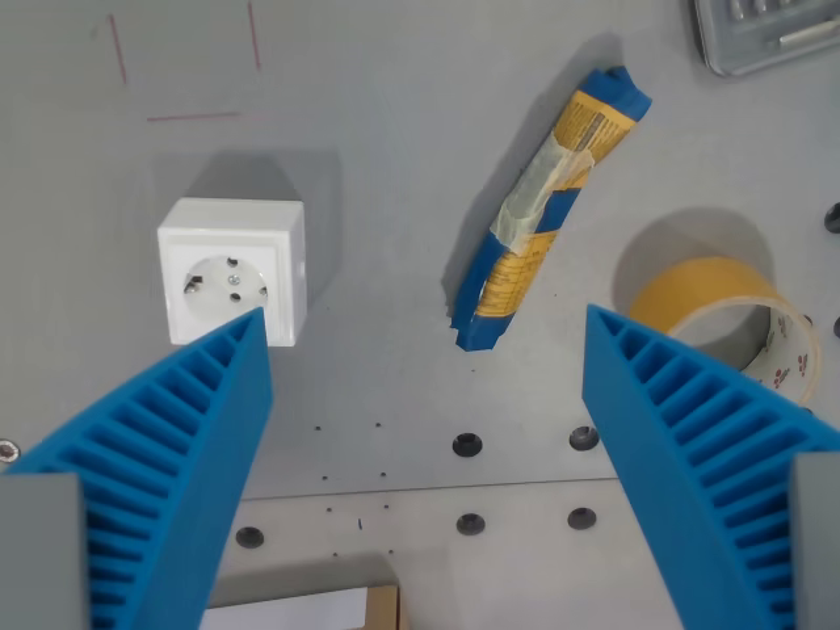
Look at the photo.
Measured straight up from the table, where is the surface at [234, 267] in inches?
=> 1.4in.
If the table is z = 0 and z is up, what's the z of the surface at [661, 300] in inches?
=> 0.8in.
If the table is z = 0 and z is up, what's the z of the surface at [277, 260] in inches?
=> 1.9in.
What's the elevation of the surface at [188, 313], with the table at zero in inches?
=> 1.9in.
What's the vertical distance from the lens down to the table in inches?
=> 15.8in.
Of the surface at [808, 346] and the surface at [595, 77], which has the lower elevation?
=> The surface at [595, 77].
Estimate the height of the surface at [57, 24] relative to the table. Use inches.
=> 0.0in.
